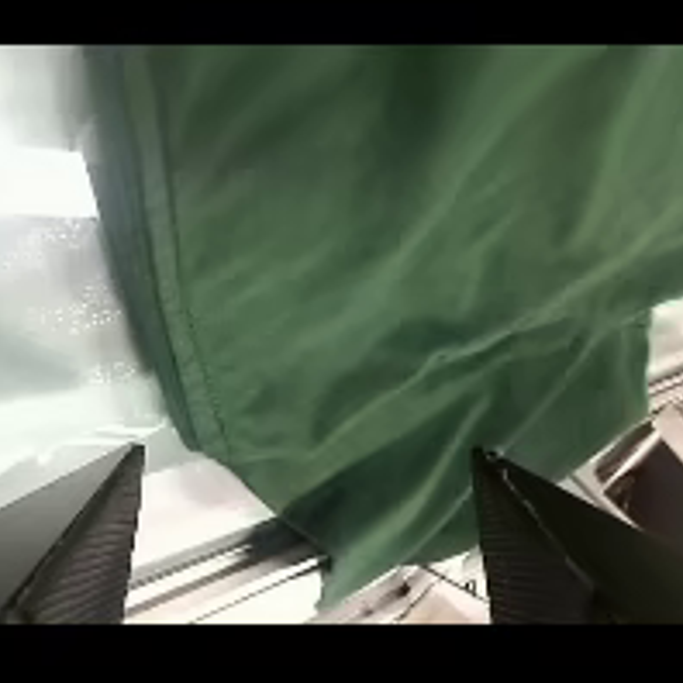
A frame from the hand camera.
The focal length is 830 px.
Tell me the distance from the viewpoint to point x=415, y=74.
17.4 centimeters
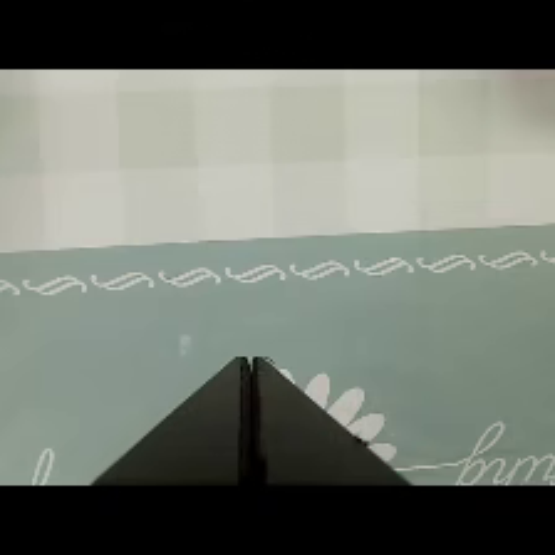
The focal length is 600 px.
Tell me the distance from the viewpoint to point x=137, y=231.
30.9 centimeters
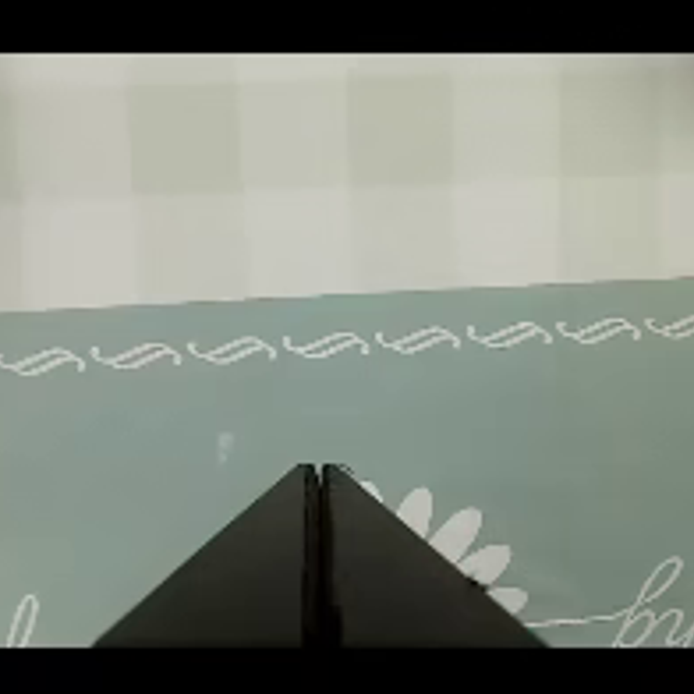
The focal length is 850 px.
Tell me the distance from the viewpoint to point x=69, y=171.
30.2 centimeters
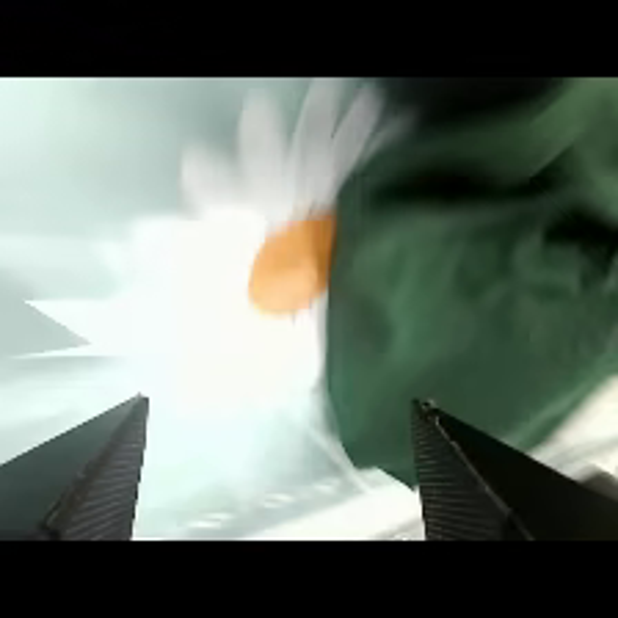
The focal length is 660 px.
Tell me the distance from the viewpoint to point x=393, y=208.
21.8 centimeters
